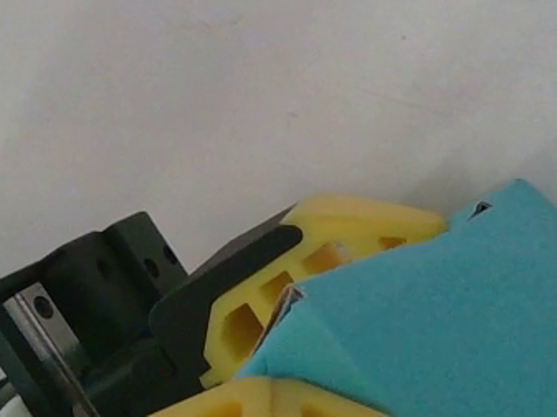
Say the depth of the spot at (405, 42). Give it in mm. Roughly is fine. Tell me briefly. The camera is 206 mm from the spot at (405, 42).
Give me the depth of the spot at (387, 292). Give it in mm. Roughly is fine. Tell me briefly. Its depth is about 110 mm.
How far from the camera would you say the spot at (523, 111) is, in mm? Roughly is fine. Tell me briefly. That's 191 mm.
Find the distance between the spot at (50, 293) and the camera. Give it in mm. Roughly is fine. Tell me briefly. I'd say 165 mm.
